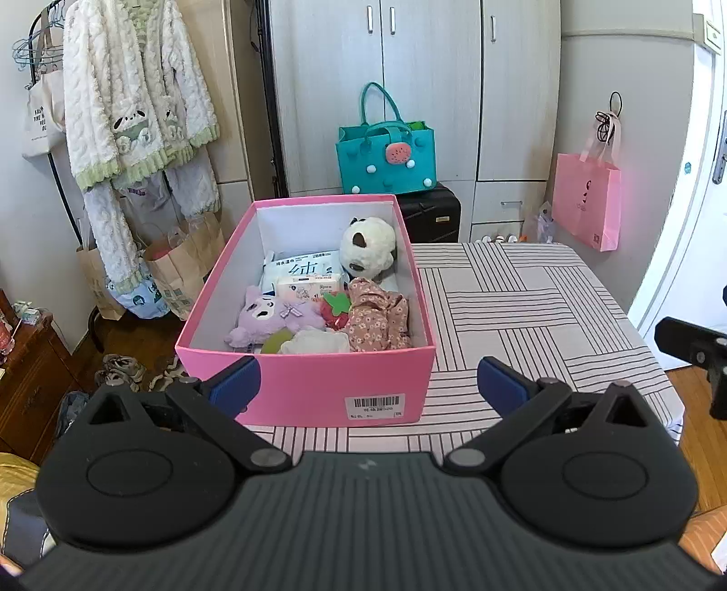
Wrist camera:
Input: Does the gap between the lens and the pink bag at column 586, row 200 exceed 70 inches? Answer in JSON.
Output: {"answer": false}
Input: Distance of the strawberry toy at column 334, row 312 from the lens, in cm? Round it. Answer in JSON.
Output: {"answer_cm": 38}
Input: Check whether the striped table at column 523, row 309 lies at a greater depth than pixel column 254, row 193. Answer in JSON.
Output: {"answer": false}
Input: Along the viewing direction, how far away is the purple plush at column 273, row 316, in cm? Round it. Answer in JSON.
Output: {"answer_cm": 37}
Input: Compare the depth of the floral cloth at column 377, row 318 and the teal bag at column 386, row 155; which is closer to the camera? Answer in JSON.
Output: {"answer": "floral cloth"}
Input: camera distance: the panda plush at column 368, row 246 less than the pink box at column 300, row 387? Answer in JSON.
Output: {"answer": false}
